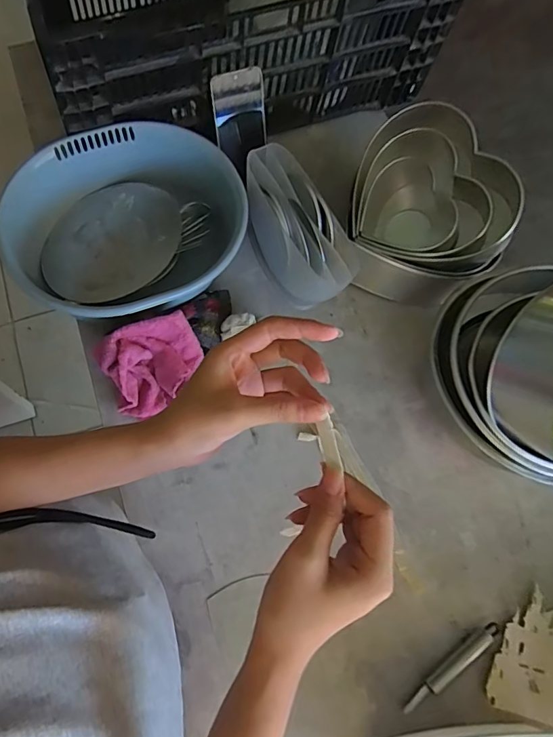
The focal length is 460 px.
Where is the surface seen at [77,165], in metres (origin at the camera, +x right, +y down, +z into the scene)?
(-0.292, -0.292, 0.623)

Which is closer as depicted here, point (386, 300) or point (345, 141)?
point (386, 300)

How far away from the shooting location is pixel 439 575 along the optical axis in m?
0.590

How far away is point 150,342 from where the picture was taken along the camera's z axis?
573 mm

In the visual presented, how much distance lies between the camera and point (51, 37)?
1.670ft

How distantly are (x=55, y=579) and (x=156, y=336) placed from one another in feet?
1.086

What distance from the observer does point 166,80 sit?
60.5 cm

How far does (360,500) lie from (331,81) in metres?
0.702

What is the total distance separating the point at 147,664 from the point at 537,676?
450mm

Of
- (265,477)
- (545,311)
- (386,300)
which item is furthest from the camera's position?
(386,300)

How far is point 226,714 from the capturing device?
28.2cm

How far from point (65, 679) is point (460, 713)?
1.479ft

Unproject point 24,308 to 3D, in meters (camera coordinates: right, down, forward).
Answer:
(-0.787, -0.184, 1.303)

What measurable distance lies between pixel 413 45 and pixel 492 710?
0.884 meters

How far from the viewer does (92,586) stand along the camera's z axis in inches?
12.85

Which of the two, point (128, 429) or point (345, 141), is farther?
point (345, 141)

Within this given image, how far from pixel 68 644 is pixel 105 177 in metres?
0.605

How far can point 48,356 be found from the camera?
1299mm

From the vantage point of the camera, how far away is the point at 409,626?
1.842ft

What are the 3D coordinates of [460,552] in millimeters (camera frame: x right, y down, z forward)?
(211, 224, 603)

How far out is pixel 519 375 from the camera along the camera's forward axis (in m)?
0.522

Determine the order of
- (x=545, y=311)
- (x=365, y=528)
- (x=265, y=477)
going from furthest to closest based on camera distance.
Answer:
(x=265, y=477), (x=545, y=311), (x=365, y=528)
